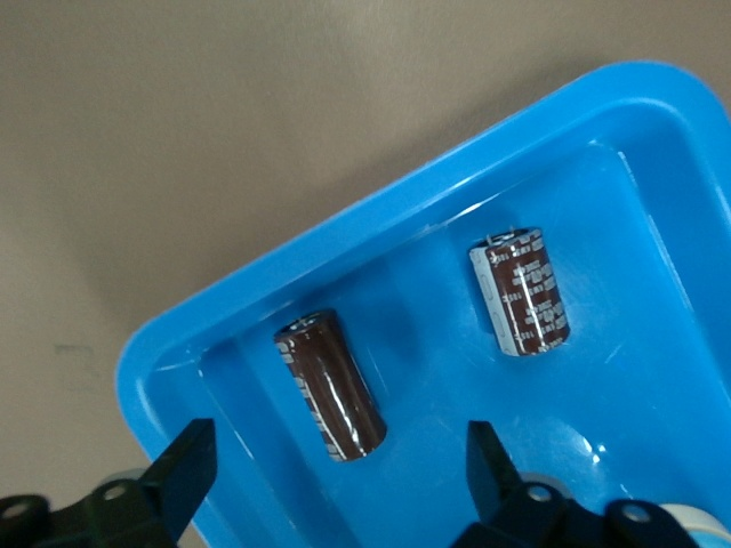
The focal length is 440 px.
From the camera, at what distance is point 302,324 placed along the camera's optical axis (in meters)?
0.188

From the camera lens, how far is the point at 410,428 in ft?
0.700

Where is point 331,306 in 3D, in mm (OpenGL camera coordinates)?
(-17, -13, -204)

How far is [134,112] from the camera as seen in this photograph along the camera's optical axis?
7.81 inches

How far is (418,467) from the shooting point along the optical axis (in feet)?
0.711

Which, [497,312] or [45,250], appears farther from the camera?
[45,250]

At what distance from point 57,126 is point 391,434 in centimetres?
21.3

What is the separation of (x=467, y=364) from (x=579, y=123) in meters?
0.111

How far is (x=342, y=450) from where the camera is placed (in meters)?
0.189

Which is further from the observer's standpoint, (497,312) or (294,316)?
(294,316)

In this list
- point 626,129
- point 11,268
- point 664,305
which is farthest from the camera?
point 11,268

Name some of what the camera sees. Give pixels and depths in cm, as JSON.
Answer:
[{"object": "blue tray", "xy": [344, 244], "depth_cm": 16.9}]

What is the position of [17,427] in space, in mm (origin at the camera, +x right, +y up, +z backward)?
(-186, -79, -232)

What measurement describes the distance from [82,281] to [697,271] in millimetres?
279

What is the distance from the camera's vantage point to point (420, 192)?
0.164 metres

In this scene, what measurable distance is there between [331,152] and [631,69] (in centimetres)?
11.7

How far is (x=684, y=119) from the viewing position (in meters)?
0.154

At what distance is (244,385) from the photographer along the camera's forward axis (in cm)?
21.4
